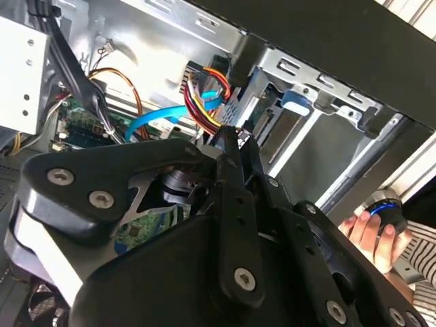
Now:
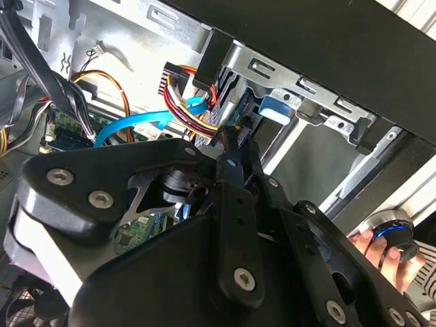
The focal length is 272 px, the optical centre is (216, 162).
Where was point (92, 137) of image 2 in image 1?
[112, 132]
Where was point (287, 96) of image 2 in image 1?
[307, 90]
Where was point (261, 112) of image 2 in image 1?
[283, 105]
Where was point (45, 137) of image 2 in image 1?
[58, 134]
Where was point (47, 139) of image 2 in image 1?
[61, 136]
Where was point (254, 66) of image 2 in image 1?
[282, 65]
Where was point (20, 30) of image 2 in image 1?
[59, 37]
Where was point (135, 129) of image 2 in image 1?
[150, 124]
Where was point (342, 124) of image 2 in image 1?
[352, 113]
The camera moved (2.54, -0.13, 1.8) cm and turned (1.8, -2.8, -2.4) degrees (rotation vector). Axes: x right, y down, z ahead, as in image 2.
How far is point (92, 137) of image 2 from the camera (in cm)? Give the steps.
Match in image 1: (112, 132)
Lens distortion: small
Corrected for the turn = (112, 132) rotated by (-1.8, 2.8, 2.4) degrees = (128, 137)
Disparity in x = 128 - 92 = 36 px
Pixels from centre = 128 - 216 = -88 px
Depth = (focal length · move right - pixels from centre · move ahead) / disparity = (272 · 2.54 - (-88) · 1.8) / 36 = (690.88 - (-158.4)) / 36 = 849.28 / 36 = 23.6 cm
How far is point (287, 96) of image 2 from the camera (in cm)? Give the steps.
Match in image 1: (307, 90)
Lens distortion: small
Corrected for the turn = (307, 90) rotated by (-1.8, 2.8, 2.4) degrees = (324, 102)
Disparity in x = 324 - 287 = 37 px
Pixels from centre = 324 - 216 = 108 px
Depth = (focal length · move right - pixels from centre · move ahead) / disparity = (272 · 2.54 - 108 · 1.8) / 37 = (690.88 - 194.4) / 37 = 496.48 / 37 = 13.4 cm
